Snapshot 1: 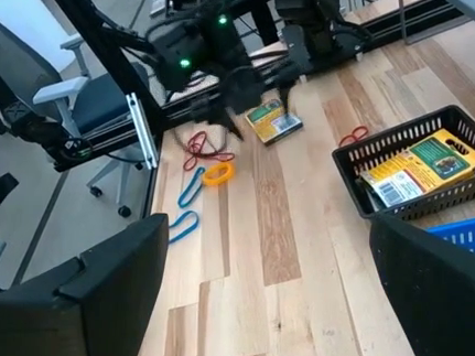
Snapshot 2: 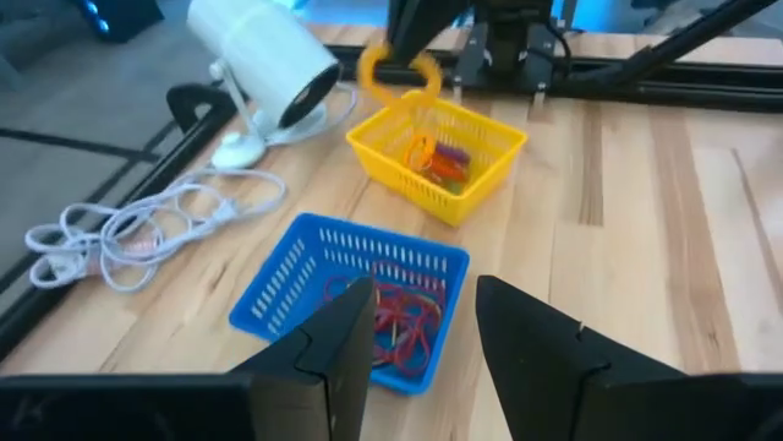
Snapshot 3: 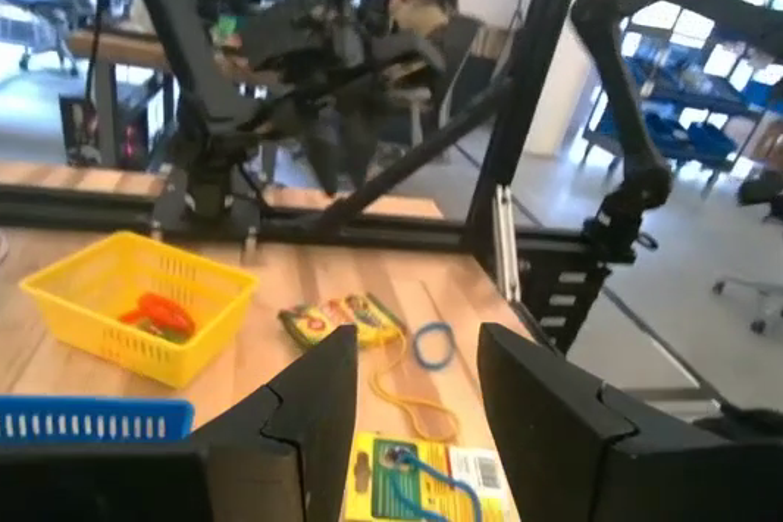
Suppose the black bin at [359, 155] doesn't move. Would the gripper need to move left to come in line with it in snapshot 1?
no
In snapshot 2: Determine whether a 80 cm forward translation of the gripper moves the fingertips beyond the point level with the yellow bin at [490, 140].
yes
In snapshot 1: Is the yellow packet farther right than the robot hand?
yes
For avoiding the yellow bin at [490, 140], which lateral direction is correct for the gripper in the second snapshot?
left
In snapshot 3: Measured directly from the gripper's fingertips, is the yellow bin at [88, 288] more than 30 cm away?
yes
